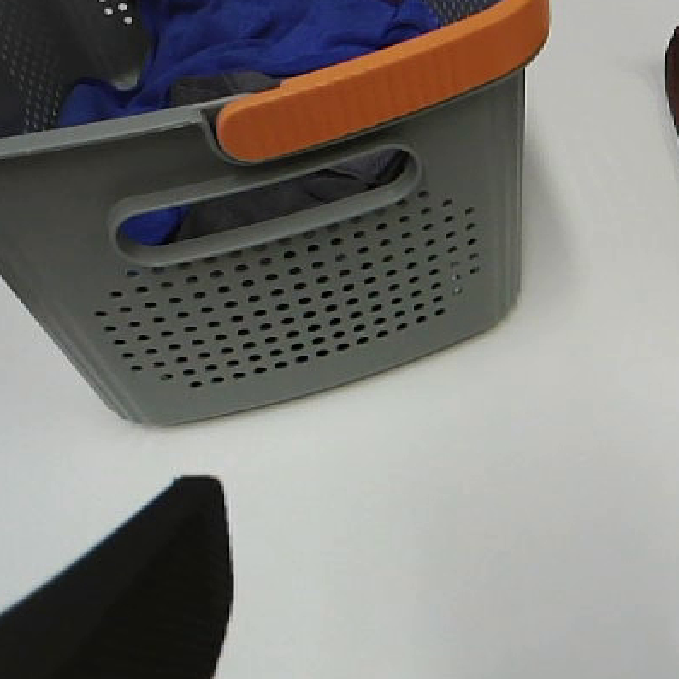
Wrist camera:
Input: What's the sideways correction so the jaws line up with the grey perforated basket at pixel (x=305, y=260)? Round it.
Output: Left 6 cm.
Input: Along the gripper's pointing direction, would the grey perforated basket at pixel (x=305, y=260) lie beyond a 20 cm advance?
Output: Yes.
